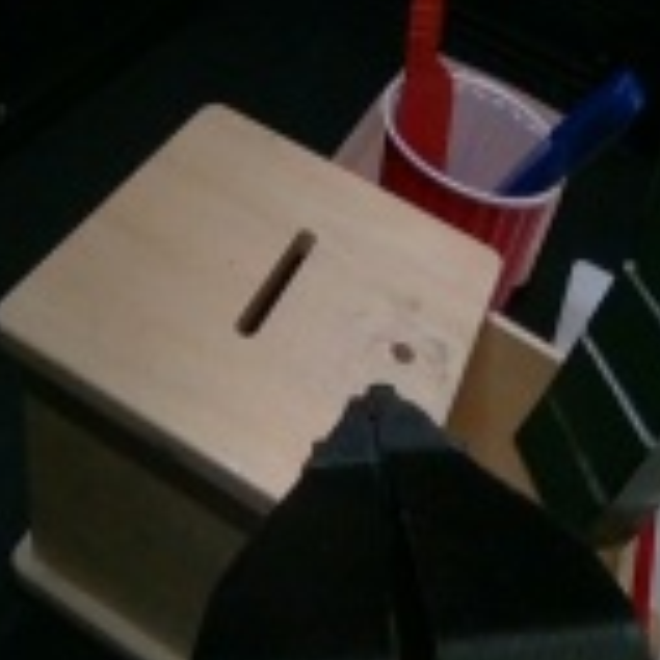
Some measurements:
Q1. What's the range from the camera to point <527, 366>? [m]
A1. approx. 0.332 m

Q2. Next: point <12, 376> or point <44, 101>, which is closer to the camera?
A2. point <12, 376>

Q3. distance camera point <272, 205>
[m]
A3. approx. 0.334 m

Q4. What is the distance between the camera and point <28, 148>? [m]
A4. approx. 0.508 m

